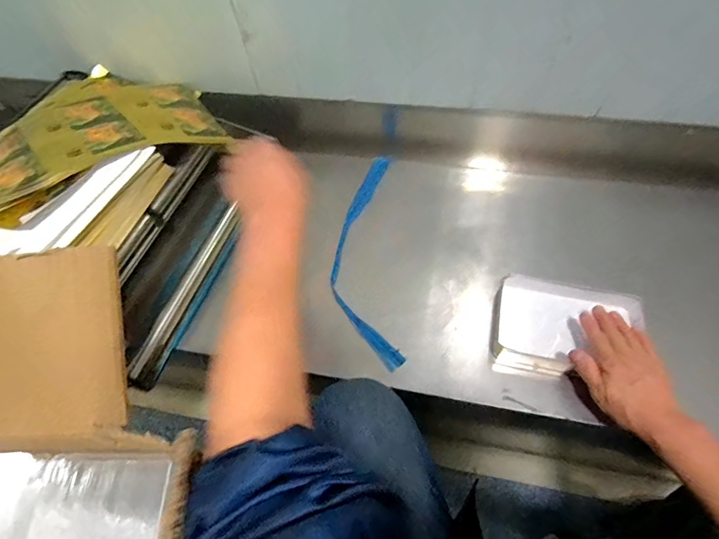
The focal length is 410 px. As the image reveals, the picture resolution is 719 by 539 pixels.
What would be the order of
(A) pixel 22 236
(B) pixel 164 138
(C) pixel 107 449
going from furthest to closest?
(B) pixel 164 138 → (A) pixel 22 236 → (C) pixel 107 449

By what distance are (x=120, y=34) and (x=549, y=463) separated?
1108 mm

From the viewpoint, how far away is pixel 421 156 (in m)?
0.856

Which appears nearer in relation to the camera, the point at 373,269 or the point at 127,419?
the point at 127,419

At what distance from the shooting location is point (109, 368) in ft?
1.421

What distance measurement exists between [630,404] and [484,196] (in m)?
0.405

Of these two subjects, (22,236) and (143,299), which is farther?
(143,299)

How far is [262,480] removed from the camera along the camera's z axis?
0.229m

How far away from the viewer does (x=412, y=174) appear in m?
0.751

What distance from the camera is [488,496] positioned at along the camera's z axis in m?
0.810

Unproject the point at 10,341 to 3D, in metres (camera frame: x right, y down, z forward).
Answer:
(-0.351, 0.072, 0.417)

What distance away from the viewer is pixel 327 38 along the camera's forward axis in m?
0.682

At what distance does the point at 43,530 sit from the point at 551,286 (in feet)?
2.093

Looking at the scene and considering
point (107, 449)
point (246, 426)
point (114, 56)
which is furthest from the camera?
point (114, 56)

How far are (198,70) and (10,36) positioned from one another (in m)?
0.365

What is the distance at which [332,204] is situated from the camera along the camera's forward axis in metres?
0.750

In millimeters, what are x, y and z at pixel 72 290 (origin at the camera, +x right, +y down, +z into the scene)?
(-292, 21, 423)

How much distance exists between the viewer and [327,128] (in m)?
0.853

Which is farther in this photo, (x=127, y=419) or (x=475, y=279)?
(x=475, y=279)

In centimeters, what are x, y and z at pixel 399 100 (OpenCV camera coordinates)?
(7.0, -29.9, 73.1)

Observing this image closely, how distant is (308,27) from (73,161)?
407 mm

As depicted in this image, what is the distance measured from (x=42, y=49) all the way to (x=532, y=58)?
87.0 centimetres

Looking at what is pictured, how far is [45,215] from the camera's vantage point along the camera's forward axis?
1.712 ft
